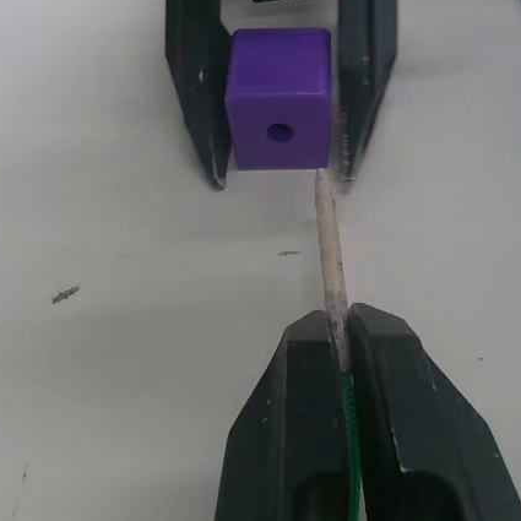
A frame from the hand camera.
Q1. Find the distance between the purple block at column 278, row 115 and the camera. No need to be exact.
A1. Somewhere near 13 centimeters.

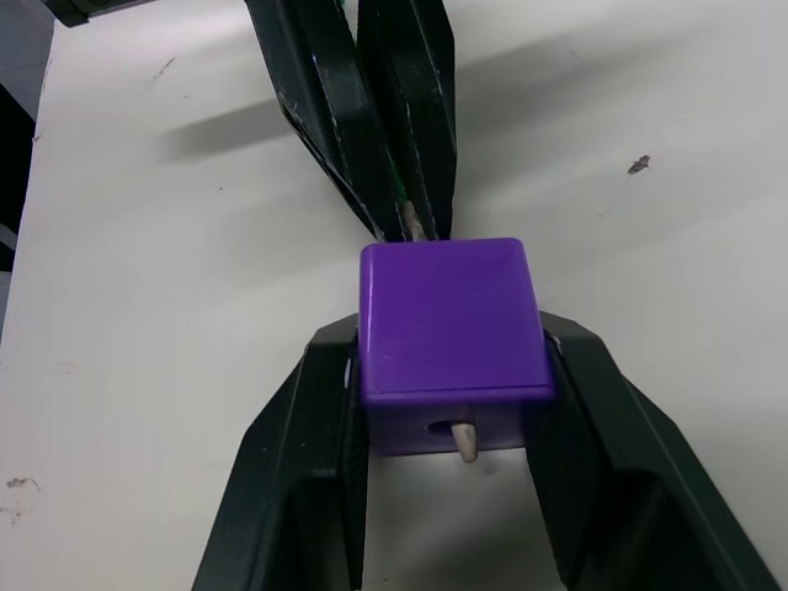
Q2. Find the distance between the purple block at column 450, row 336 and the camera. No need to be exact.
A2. Somewhere near 7 centimeters.

